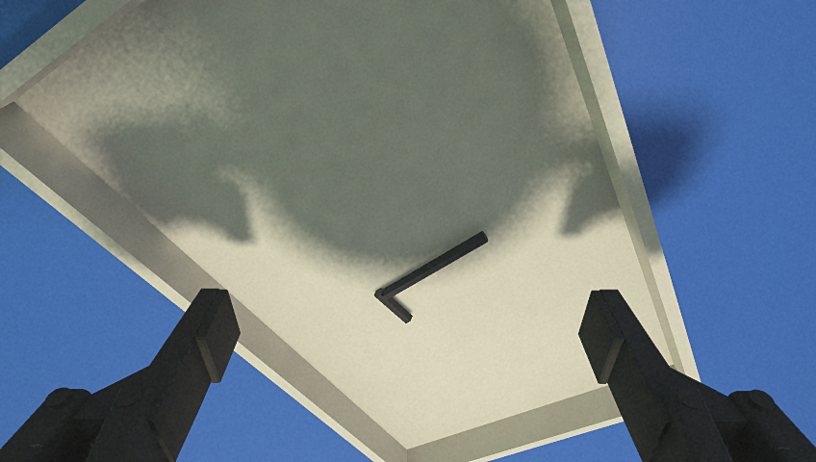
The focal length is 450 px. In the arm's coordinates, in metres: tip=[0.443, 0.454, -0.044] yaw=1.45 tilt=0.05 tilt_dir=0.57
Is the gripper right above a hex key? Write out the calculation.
Hex key: pixel (424, 272)
Where the gripper would land: (406, 235)
Error right in the image ≈ 0.007 m
Error up in the image ≈ -0.013 m
Image right, in the arm's axes = (cos(yaw), sin(yaw)) = (cos(1.45), sin(1.45)) = (0.121, 0.993)
Image up, in the arm's axes = (-sin(yaw), cos(yaw)) = (-0.993, 0.121)
Move = error right × image right + error up × image up = 0.007 × (0.121, 0.993) + (-0.013) × (-0.993, 0.121) = (0.014, 0.005) m
Target = tip + move = (0.443, 0.454) + (0.014, 0.005) = (0.457, 0.459) m
Distance to move = √(0.014² + 0.005²) = 0.015 m
Lined up (within 0.02 m)? 0.015 < 0.02, so yes
